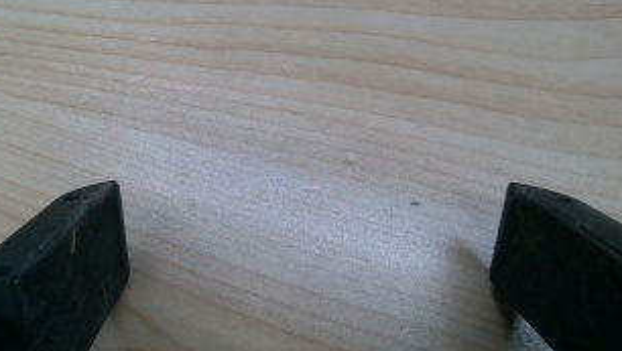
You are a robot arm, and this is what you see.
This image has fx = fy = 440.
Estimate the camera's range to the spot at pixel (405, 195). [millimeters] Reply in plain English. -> In this image, the depth of the spot at pixel (405, 195) is roughly 110 mm.
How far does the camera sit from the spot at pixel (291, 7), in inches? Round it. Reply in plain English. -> The estimated depth of the spot at pixel (291, 7) from the camera is 5 in.
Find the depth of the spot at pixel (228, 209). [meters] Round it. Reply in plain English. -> From where the picture was taken, the spot at pixel (228, 209) is about 0.10 m away.
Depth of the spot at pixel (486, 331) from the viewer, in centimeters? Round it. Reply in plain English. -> The distance between the lens and the spot at pixel (486, 331) is 10 cm.
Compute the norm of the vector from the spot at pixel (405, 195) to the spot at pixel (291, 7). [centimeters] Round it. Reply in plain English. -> The 3D distance between the spot at pixel (405, 195) and the spot at pixel (291, 7) comes to 7 cm.
